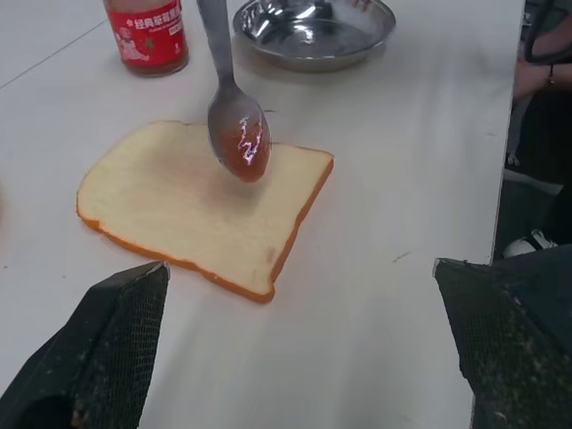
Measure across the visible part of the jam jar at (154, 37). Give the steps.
Physical span ~ 5.6 cm
Edge pixels: (114, 37), (185, 37)
Span in the image = 185 - 114 = 71 px
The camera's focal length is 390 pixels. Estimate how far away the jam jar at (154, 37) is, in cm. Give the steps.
Depth = focal length * physical span / span in the image = 390 * 5.6 / 71 = 30.8 cm
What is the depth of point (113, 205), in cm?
23.8
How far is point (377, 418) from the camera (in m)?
0.164
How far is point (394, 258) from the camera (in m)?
0.215
